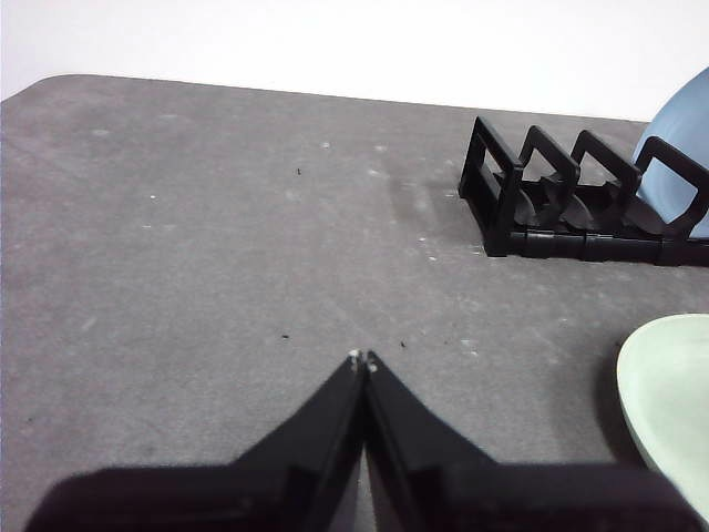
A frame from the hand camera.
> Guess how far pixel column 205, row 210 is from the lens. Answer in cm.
The depth is 42.5 centimeters.
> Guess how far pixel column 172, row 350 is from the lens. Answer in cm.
28.9 centimeters or so.
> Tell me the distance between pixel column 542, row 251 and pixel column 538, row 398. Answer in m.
Approximately 0.161 meters.
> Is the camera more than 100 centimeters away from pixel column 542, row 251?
no
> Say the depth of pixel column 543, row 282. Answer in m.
Around 0.389 meters.
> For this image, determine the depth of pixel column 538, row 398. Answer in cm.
Roughly 29.0 centimeters.
